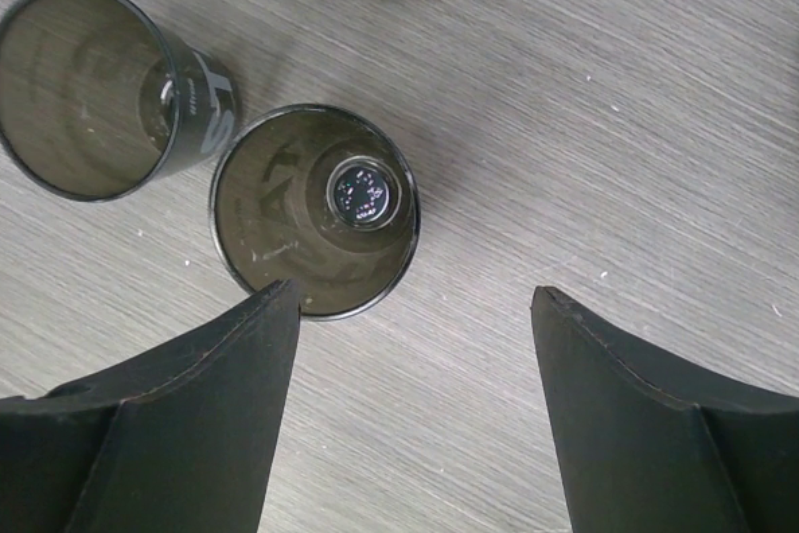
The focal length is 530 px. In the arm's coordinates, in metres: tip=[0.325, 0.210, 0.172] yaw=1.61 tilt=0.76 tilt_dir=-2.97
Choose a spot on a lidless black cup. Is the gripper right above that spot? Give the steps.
Lidless black cup: at (105, 105)
Spot straight below the gripper: (451, 232)
Offset right in the image ≈ -0.184 m
Offset up in the image ≈ 0.069 m
Image right, in the arm's axes = (cos(yaw), sin(yaw)) = (cos(1.61), sin(1.61)) = (-0.039, 0.999)
Image up, in the arm's axes = (-sin(yaw), cos(yaw)) = (-0.999, -0.039)
Move = offset right · image right + offset up · image up = -0.184 · (-0.039, 0.999) + 0.069 · (-0.999, -0.039) = (-0.062, -0.187) m
Goal = tip + move = (0.325, 0.210) + (-0.062, -0.187) = (0.263, 0.023) m
Length of the move = √((-0.062)² + (-0.187)²) = 0.197 m
Lined up (within 0.02 m)? 0.197 ≥ 0.02, so no
